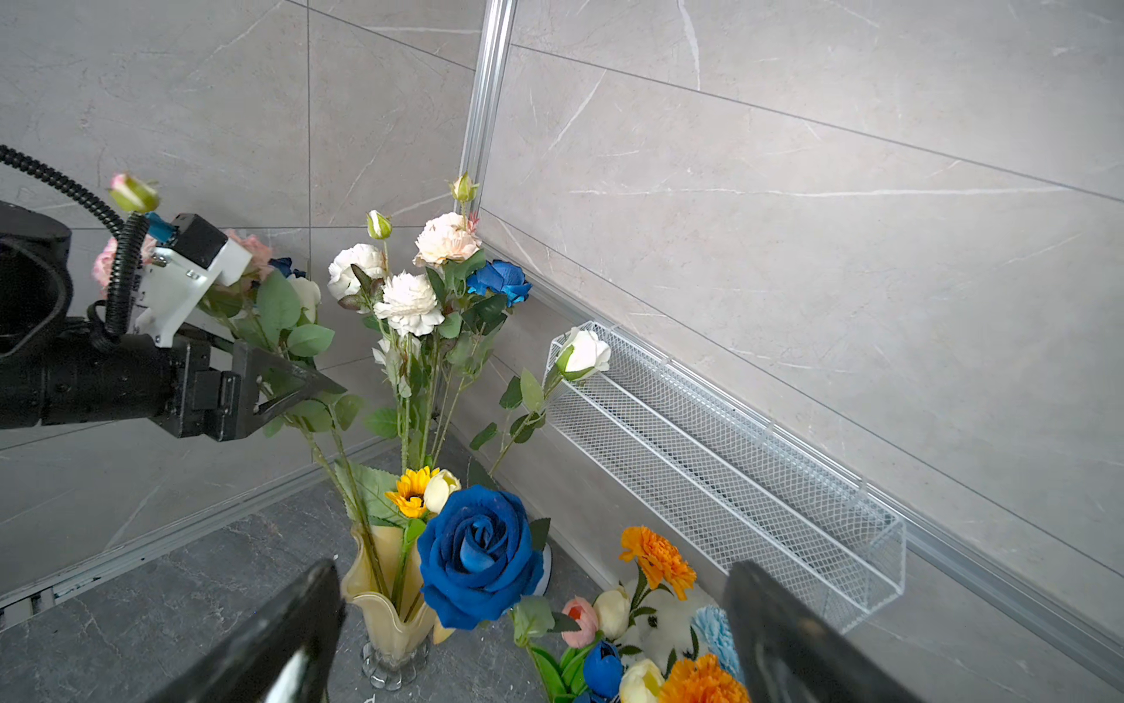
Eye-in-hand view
Between the large blue rose at (482, 565) and the small sunflower at (407, 496), the nearer to the camera turns out to be the large blue rose.
Edge to edge, the large blue rose at (482, 565) spans six centimetres.
